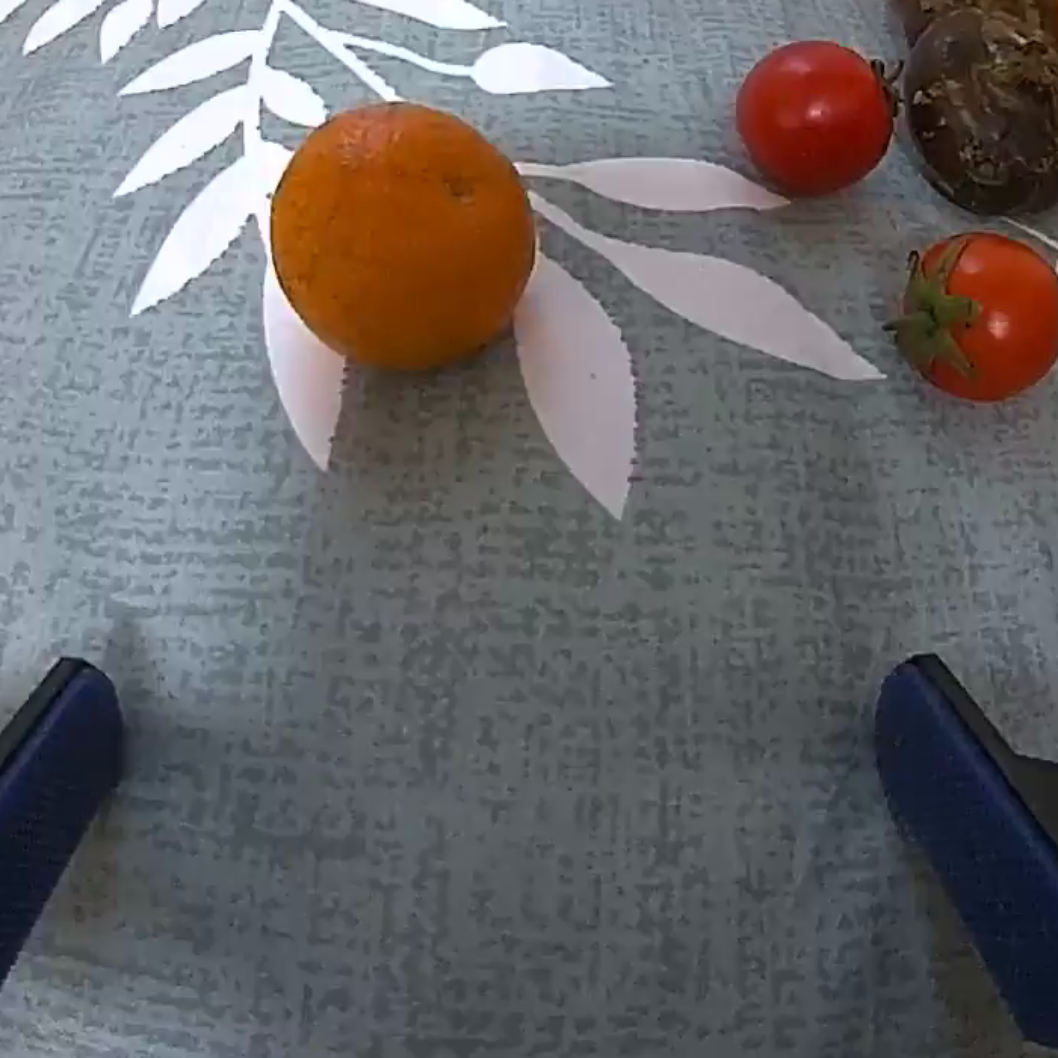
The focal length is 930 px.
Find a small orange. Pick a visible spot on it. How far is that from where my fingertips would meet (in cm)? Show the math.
Where the fingertips would meet: pixel (490, 652), depth: about 13.1 cm
Small orange: pixel (404, 225), depth: about 12.3 cm
Forward = object depth - fingertip depth = 12.3 - 13.1 = -0.8 cm
Right of the fingertips: about -1.2 cm
Down from the fingertips: about -6.0 cm
Distance = sqrt(forward^2 + right^2 + down^2) = sqrt((-0.8)^2 + (-1.2)^2 + (-6.0)^2) = 6.2 cm
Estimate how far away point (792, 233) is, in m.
0.160
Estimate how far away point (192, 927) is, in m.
0.093
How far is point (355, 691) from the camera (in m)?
0.112
